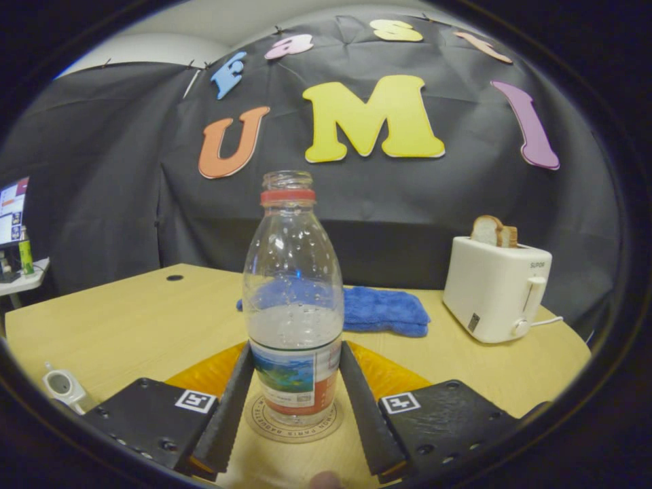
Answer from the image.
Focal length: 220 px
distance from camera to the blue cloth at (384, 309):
37 centimeters
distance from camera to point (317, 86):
50 centimeters
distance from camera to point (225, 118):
64 centimeters
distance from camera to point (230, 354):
11 centimeters
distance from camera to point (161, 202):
78 centimeters
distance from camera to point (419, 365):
23 centimeters
